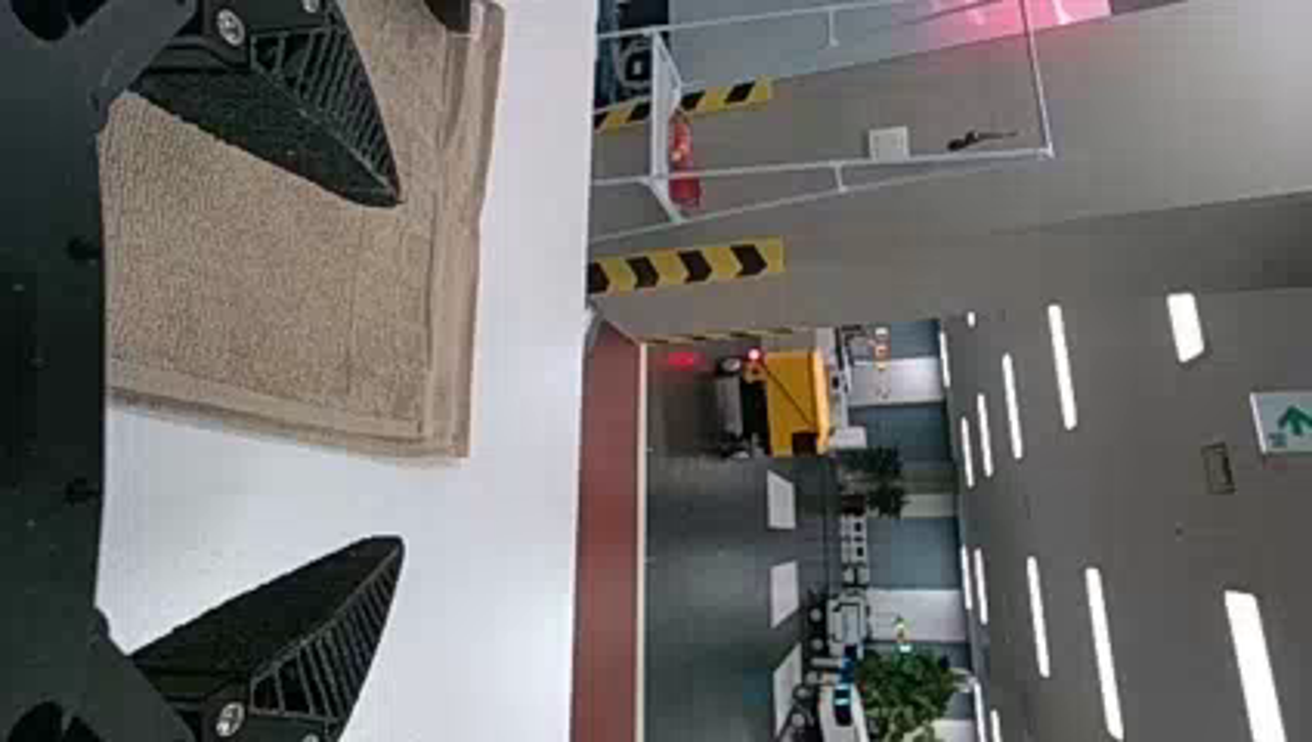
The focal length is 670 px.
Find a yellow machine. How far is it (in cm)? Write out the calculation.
Location: (772, 384)
Endpoints: (775, 353), (775, 456)
Apparent size = 456 - 353 = 103 px
Actual size: about 70.6 cm
Distance = focal length * actual size / apparent size = 670 * 70.6 / 103 = 459.2 cm
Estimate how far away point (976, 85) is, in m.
2.130
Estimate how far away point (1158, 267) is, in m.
2.243
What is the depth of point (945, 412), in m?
13.060
